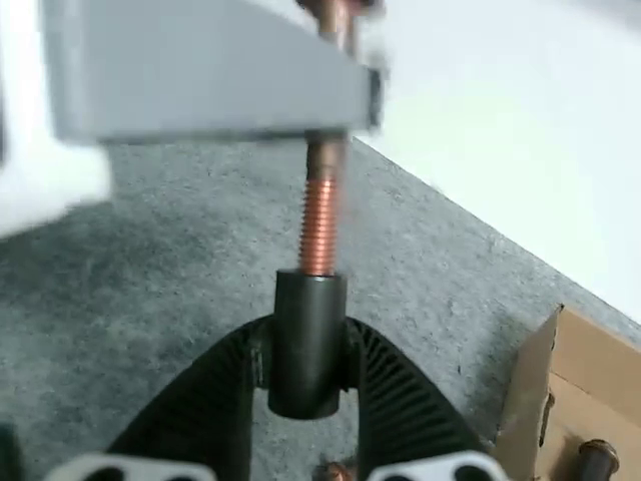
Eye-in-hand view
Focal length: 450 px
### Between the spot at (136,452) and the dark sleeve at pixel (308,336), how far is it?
48mm

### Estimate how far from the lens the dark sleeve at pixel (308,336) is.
112mm

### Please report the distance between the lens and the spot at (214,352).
105mm

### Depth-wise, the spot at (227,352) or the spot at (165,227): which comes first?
the spot at (227,352)

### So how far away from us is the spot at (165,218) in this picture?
305mm

